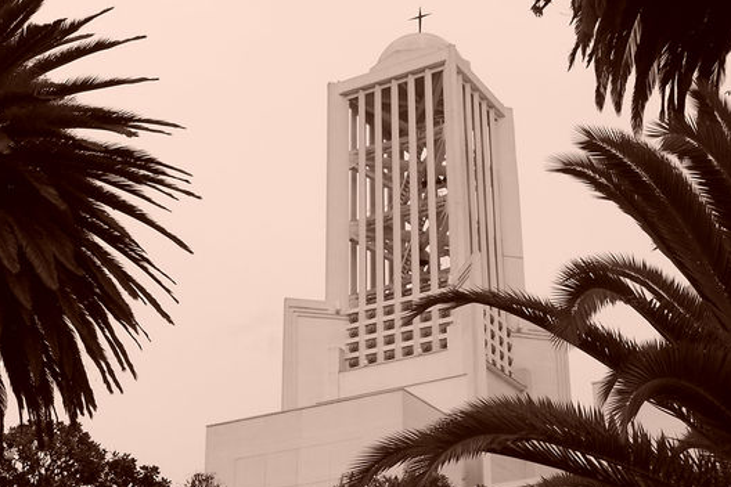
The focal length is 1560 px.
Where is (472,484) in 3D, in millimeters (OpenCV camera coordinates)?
(3789, 8531, 55164)

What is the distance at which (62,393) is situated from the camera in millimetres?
17749

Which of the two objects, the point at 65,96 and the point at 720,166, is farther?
the point at 65,96

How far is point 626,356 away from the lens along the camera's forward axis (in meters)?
14.7

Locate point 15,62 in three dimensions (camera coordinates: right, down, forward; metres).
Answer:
(-3.72, -1.92, 16.70)

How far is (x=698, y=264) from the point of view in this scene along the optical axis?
1422 centimetres

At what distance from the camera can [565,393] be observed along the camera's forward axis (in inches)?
2464

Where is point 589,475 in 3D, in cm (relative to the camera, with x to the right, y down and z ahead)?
(200, 208, 1398)

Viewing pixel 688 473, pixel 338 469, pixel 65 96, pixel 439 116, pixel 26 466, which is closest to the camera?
pixel 688 473

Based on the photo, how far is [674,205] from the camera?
14.2 m

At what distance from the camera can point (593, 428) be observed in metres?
13.8

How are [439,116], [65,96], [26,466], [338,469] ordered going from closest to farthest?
[65,96], [26,466], [338,469], [439,116]

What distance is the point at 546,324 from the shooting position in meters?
15.0

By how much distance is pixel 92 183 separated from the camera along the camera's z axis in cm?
1729

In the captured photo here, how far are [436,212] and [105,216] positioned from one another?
46817 mm

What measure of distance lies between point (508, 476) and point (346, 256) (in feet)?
38.7

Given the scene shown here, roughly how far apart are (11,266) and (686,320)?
6638mm

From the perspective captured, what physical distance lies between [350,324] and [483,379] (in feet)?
23.7

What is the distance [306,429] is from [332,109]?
15.7m

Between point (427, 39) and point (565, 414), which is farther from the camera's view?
point (427, 39)

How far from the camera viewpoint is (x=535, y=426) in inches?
543

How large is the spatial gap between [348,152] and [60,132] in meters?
50.5

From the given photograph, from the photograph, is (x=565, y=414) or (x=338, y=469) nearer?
(x=565, y=414)
